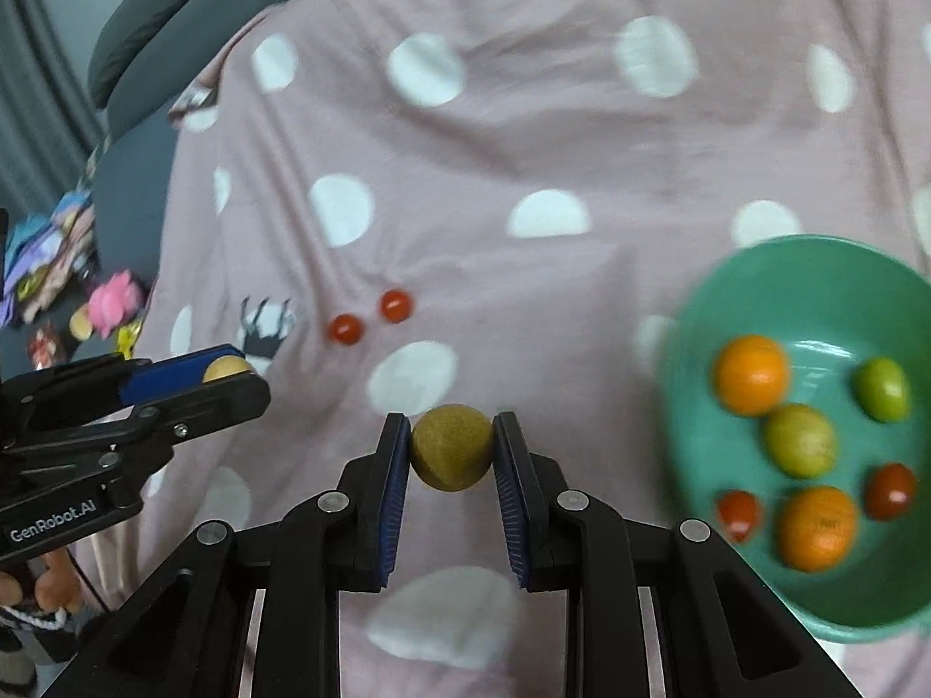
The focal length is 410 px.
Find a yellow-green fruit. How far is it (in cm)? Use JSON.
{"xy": [451, 452], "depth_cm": 10.6}
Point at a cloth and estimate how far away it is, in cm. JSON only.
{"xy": [528, 119], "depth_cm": 31.3}
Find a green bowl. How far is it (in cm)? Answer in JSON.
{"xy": [793, 305], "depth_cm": 17.7}
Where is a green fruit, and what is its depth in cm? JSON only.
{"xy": [786, 431], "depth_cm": 14.6}
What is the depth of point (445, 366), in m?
0.298
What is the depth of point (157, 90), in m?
0.578
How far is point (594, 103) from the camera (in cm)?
29.2
